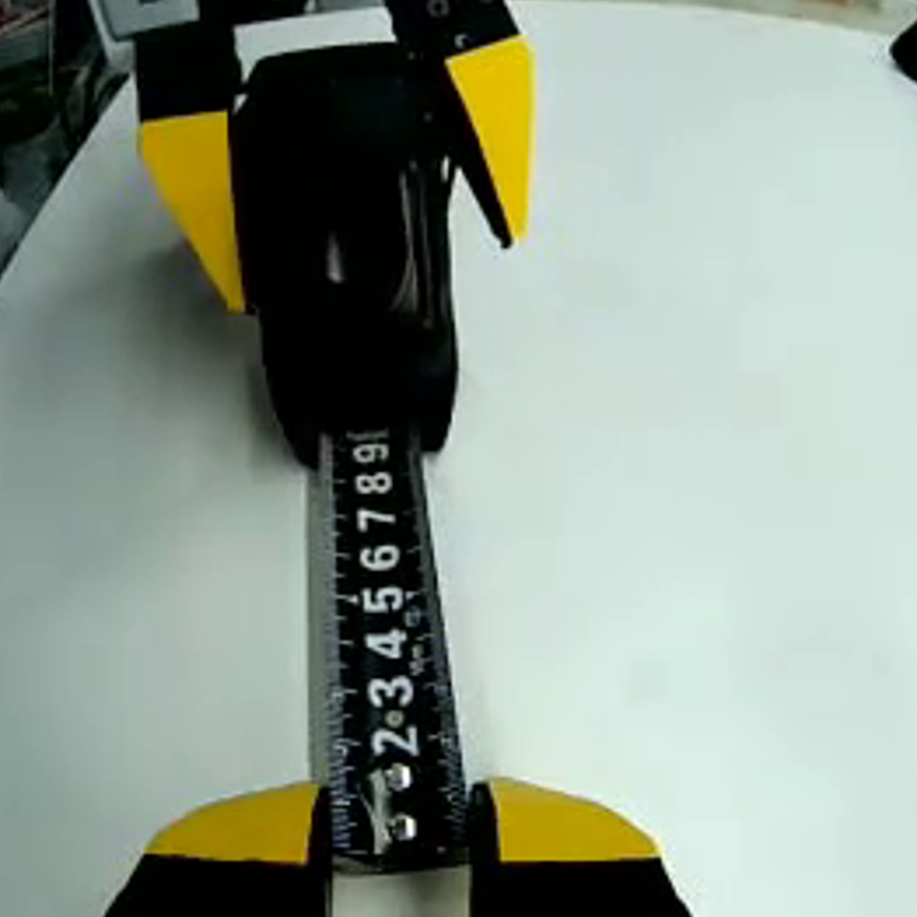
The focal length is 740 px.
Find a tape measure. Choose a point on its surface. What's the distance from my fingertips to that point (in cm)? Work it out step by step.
Where the fingertips would meet: at (423, 756), depth ≈ 12.5 cm
Tape measure: at (390, 705), depth ≈ 12.8 cm
Forward = object depth - fingertip depth = 12.8 - 12.5 = 0.3 cm
Right of the fingertips ≈ -0.6 cm
Down from the fingertips ≈ -1.0 cm
Total distance = √(forward² + right² + down²) = √(0.3² + (-0.6)² + (-1.0)²) = 1.2 cm
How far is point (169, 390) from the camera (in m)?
0.213
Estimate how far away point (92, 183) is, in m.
0.319
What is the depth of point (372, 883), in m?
0.115
